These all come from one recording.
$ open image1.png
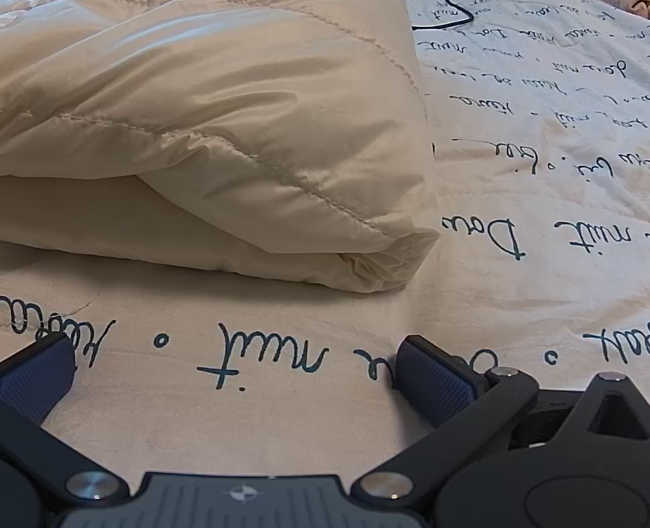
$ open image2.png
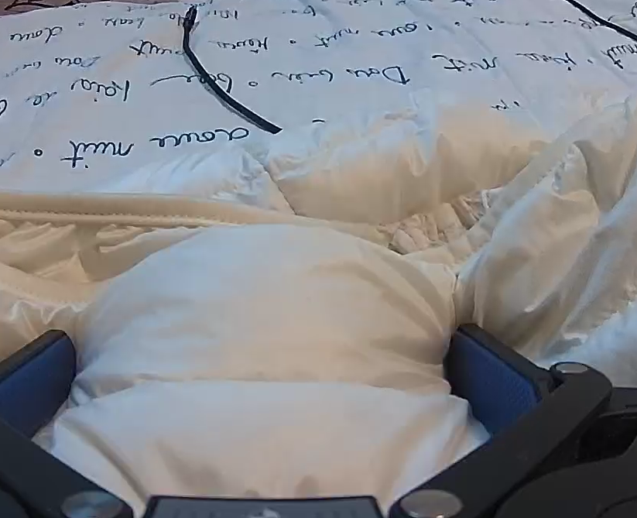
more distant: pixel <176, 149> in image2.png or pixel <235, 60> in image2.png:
pixel <235, 60> in image2.png
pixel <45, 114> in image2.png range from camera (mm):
304
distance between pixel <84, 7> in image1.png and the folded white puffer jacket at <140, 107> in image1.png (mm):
51
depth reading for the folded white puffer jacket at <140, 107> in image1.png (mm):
122
